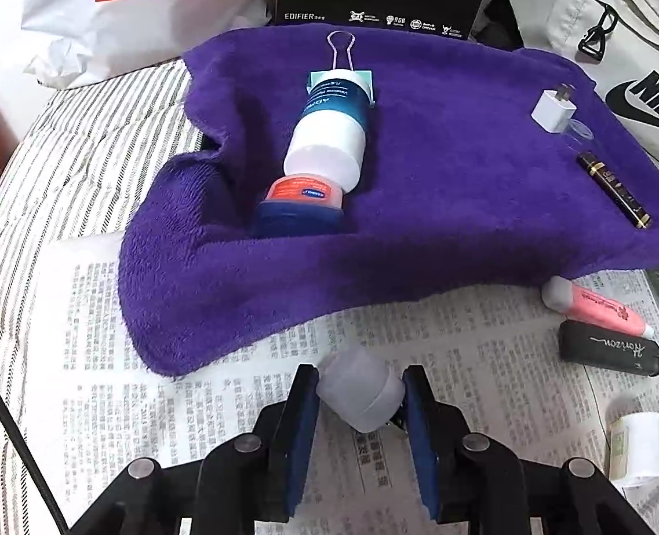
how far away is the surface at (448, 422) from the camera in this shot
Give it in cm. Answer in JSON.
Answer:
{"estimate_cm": 8.4}
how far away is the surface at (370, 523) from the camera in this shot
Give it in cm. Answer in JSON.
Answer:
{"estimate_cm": 10.4}
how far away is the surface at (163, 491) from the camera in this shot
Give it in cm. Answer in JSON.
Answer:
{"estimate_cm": 6.5}
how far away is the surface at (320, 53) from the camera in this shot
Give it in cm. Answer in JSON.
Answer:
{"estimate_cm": 23.4}
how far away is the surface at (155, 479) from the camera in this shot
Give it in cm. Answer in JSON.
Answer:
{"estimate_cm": 6.4}
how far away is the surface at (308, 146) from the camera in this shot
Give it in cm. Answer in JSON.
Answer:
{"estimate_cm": 14.9}
